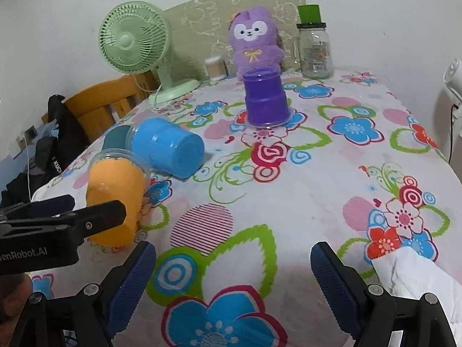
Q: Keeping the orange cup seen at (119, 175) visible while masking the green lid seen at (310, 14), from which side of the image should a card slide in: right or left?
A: right
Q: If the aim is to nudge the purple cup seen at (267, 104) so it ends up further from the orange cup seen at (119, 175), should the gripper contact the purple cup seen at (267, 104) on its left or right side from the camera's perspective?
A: left
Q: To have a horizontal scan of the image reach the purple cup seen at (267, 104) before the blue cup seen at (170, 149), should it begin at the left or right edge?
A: right
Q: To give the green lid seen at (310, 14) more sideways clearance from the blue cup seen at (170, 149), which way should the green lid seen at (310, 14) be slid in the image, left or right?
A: right
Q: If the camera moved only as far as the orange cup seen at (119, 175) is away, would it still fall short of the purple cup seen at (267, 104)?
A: yes
